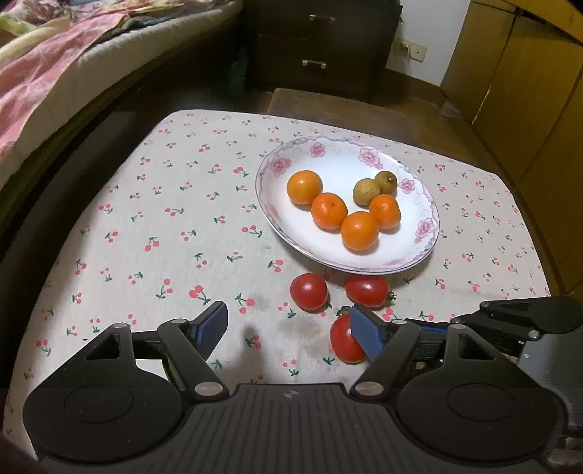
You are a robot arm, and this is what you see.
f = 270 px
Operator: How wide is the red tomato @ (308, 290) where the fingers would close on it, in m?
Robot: 0.028 m
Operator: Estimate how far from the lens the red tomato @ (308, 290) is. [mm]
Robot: 199 mm
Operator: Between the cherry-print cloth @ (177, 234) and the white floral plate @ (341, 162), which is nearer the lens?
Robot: The cherry-print cloth
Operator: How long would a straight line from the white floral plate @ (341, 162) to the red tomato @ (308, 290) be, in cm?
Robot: 17.9 cm
